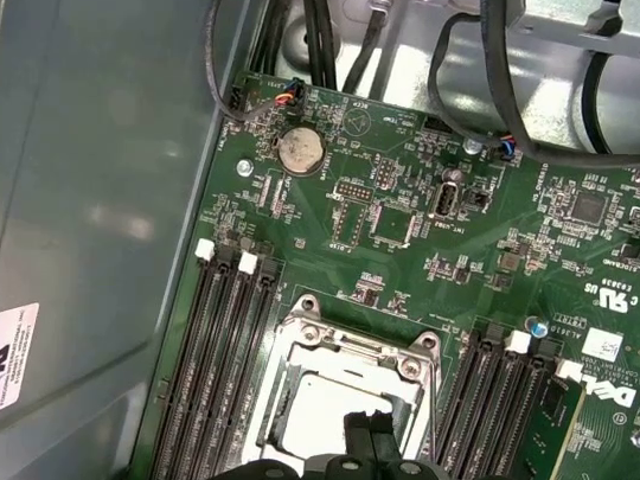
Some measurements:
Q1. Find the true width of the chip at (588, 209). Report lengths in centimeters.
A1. 1.2 cm.

